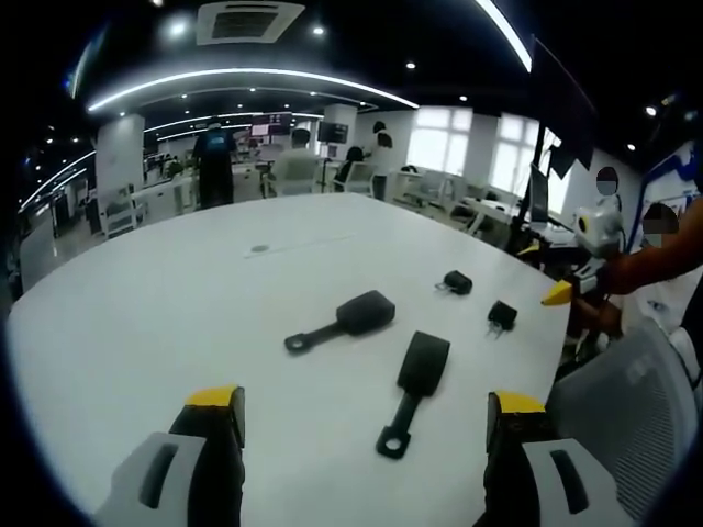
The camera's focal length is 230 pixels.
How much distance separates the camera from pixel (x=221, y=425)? 2.5 inches
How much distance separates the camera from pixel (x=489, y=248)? 27.4 inches
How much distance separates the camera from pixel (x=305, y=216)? 29.4 inches
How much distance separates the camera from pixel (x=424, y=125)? 160.9 inches
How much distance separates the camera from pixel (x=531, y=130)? 100.0 inches
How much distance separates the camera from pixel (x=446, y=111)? 141.2 inches
